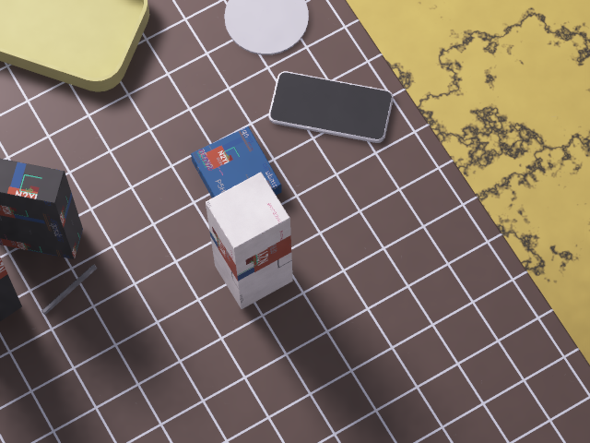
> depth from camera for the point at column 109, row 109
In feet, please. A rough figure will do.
approximately 8 ft
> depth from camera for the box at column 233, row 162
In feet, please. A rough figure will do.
approximately 8 ft
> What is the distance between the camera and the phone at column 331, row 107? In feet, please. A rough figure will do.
approximately 8 ft
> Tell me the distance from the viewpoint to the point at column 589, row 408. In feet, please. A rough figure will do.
approximately 7 ft
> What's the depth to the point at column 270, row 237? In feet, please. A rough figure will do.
approximately 7 ft
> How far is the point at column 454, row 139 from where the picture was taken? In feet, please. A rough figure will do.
approximately 11 ft
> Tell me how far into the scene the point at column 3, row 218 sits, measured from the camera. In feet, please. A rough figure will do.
approximately 7 ft
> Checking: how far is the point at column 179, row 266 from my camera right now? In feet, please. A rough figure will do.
approximately 7 ft
